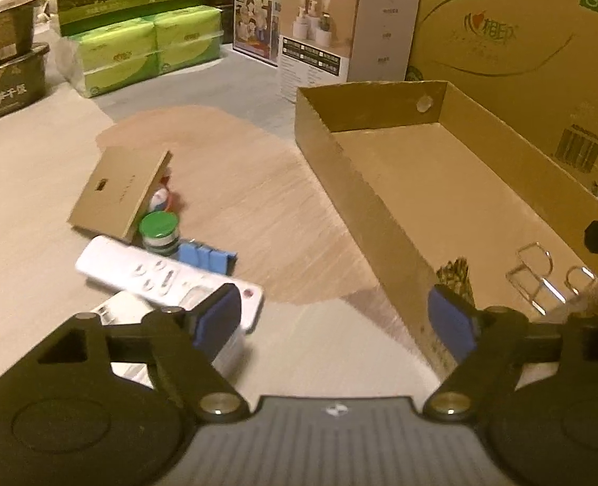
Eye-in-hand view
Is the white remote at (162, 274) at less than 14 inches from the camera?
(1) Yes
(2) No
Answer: 1
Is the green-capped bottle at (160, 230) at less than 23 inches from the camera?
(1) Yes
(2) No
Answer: 1
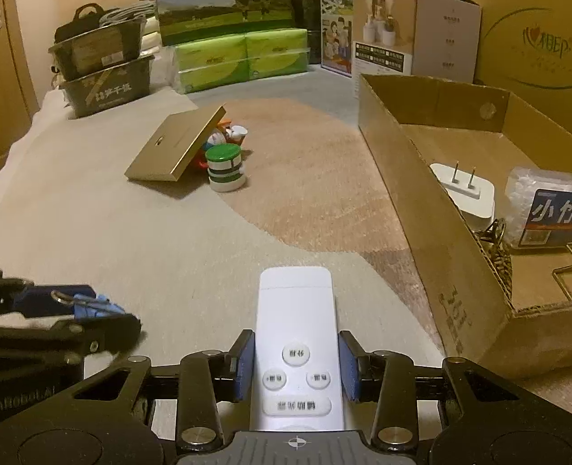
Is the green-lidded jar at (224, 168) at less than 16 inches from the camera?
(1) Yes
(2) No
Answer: 1
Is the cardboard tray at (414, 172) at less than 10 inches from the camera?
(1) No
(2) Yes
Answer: 2
